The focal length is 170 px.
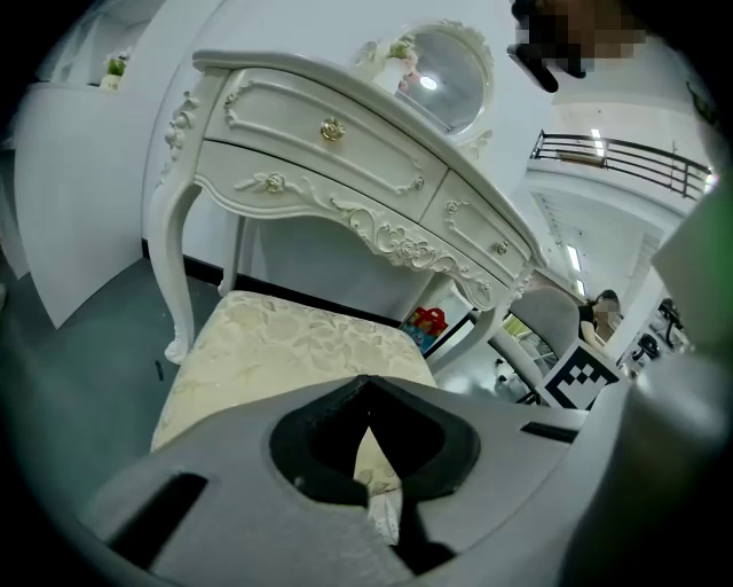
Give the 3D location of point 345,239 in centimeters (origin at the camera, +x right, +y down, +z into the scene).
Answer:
(-9.0, -21.9, 71.2)

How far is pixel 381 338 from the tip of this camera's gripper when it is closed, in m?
0.17

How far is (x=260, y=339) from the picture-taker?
17.0 centimetres

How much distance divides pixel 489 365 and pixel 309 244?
1.79 metres

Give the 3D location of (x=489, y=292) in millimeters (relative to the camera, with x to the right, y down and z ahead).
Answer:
(329, 6, 405)

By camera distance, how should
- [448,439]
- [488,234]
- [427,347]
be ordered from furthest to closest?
1. [427,347]
2. [488,234]
3. [448,439]

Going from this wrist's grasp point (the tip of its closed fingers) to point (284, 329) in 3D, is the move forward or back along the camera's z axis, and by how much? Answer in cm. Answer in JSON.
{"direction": "forward", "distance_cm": 9.0}

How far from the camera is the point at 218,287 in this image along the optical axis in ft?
2.12

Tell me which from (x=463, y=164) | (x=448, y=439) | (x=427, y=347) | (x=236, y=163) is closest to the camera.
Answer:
(x=448, y=439)

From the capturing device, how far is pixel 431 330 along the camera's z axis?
78.6cm

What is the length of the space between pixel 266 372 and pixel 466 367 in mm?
1454

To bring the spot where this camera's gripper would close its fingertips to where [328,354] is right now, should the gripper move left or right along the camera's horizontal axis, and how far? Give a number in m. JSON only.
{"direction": "left", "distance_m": 0.055}

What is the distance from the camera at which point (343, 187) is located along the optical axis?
0.798 feet

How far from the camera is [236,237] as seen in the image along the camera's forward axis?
1.740 feet

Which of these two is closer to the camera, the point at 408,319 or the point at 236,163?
the point at 236,163

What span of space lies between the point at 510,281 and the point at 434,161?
38.4 centimetres

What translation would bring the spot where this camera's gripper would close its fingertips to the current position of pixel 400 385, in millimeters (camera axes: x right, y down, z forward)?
(12, 3, -17)

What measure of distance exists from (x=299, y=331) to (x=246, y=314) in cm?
6.9

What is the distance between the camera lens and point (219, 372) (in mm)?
119

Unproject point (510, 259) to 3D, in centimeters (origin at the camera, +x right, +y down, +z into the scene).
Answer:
(36.6, -7.9, 36.3)

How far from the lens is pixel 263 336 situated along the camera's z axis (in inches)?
6.93

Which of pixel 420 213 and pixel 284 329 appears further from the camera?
pixel 420 213

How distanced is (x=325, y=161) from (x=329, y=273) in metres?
0.60

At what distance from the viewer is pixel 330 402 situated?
0.238 feet

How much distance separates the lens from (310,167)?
0.21 meters

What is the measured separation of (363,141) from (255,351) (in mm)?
308

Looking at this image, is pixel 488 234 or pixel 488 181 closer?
pixel 488 181
